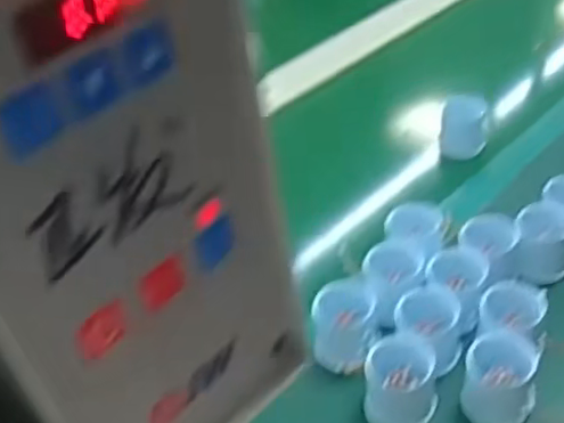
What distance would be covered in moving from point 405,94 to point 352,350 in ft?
5.819

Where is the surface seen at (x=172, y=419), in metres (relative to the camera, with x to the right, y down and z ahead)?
(-0.031, 0.058, 0.212)

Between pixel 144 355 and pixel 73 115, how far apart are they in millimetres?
70

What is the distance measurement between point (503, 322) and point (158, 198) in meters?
0.482

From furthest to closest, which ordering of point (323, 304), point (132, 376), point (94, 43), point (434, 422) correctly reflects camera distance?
point (323, 304)
point (434, 422)
point (132, 376)
point (94, 43)

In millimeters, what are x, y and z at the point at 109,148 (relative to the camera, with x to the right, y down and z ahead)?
(-37, -14, 164)

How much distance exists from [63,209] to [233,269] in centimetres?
6.1

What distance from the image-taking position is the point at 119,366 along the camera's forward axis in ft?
0.624

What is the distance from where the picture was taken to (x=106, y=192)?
16.8cm

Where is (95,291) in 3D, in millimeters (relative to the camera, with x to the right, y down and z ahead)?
(-43, 18, 175)

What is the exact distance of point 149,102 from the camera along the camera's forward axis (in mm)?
167

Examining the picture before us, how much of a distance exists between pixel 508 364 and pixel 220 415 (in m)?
0.400

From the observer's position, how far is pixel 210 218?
19.4 centimetres

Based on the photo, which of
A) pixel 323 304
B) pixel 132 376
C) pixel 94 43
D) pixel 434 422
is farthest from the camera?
pixel 323 304

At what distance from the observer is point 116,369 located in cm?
19.0

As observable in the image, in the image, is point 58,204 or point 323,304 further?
point 323,304

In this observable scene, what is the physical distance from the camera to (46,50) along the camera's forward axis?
0.146 meters

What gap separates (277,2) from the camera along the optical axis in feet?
6.765

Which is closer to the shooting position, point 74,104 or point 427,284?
point 74,104

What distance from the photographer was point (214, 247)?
0.659 ft

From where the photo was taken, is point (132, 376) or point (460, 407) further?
point (460, 407)

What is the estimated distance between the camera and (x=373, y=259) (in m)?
0.670
